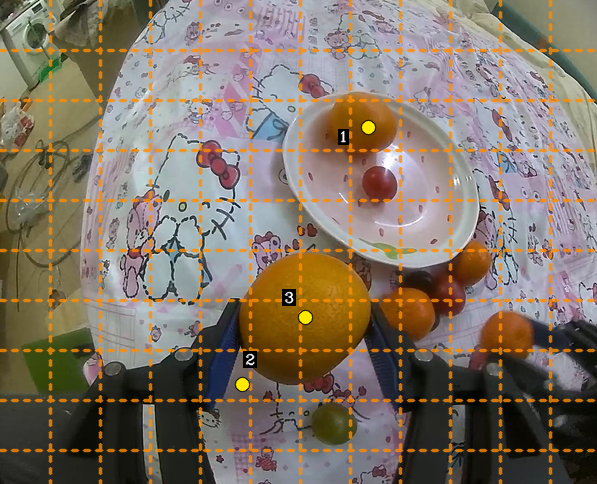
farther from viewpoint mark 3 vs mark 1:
mark 1
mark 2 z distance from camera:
14.7 centimetres
